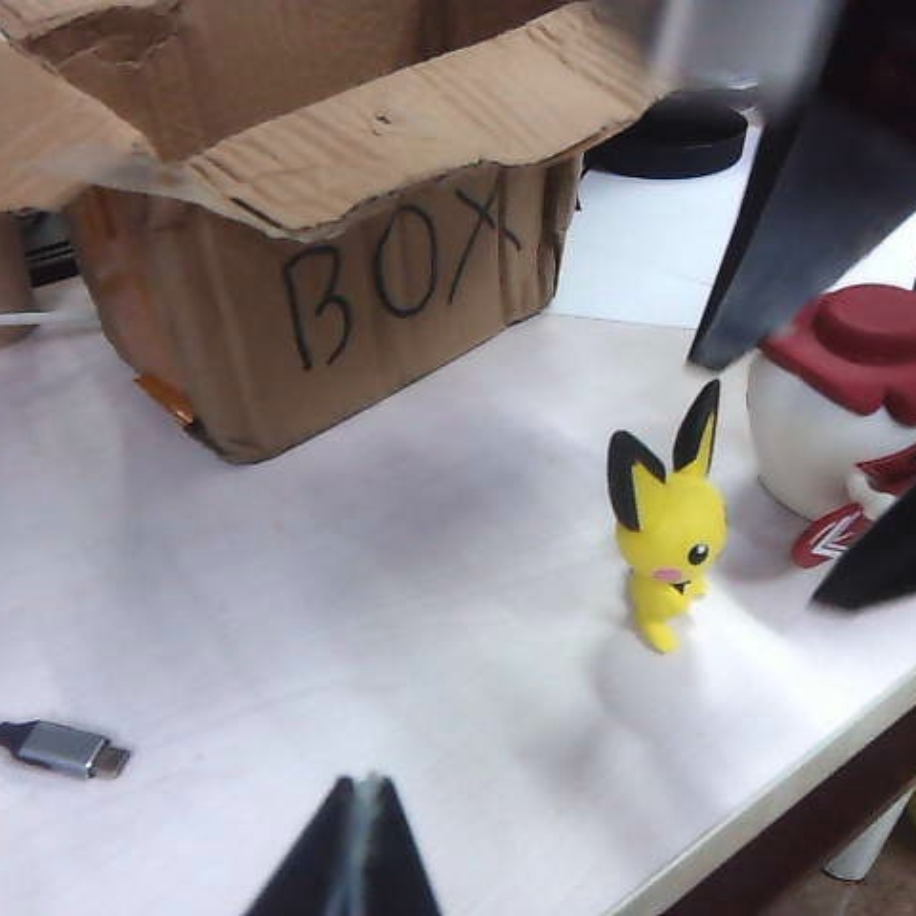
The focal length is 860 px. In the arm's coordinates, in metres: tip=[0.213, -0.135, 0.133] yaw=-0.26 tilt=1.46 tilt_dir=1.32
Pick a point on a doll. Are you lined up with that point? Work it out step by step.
Doll: at (668, 520)
Spot straight below the gripper: below the image
Gap right in the image ≈ 0.062 m
Gap up in the image ≈ 0.125 m
Image right, in the arm's axes = (cos(yaw), sin(yaw)) = (cos(-0.26), sin(-0.26)) = (0.966, -0.257)
Image up, in the arm's axes = (-sin(yaw), cos(yaw)) = (0.257, 0.966)
Move = gap right × image right + gap up × image up = 0.062 × (0.966, -0.257) + 0.125 × (0.257, 0.966) = (0.092, 0.105) m
Goal = tip + move = (0.213, -0.135) + (0.092, 0.105) = (0.305, -0.030) m
Length of the move = √(0.092² + 0.105²) = 0.140 m
Lined up (within 0.02 m)? 0.140 ≥ 0.02, so no
